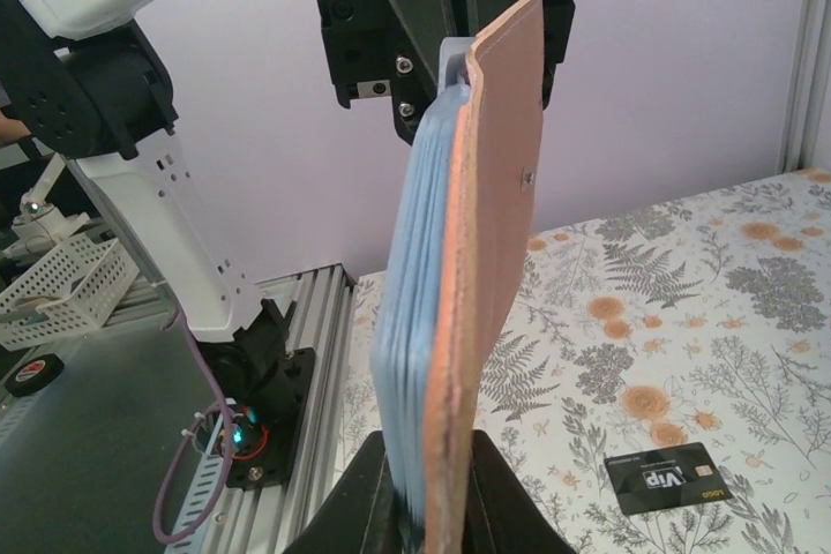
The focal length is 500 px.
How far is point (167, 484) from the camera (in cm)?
53.3
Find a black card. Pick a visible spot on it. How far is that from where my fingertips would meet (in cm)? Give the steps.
Where the fingertips would meet: at (434, 457), depth ≈ 9.5 cm
Black card: at (668, 478), depth ≈ 41.0 cm
Ahead = object depth - fingertip depth = 41.0 - 9.5 = 31.5 cm
Right of the fingertips ≈ 20.2 cm
Down from the fingertips ≈ 13.0 cm
Distance = √(ahead² + right² + down²) = √(31.5² + 20.2² + 13.0²) = 39.6 cm
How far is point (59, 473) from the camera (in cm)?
60.2
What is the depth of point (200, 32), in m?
0.635
